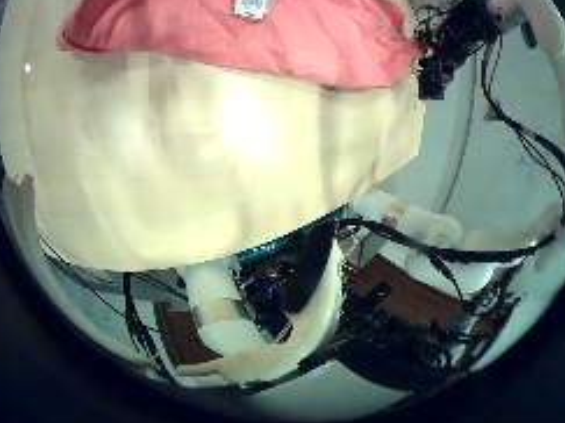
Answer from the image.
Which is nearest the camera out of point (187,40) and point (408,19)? point (187,40)
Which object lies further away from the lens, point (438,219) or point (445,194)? point (445,194)
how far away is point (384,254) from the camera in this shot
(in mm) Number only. 1618
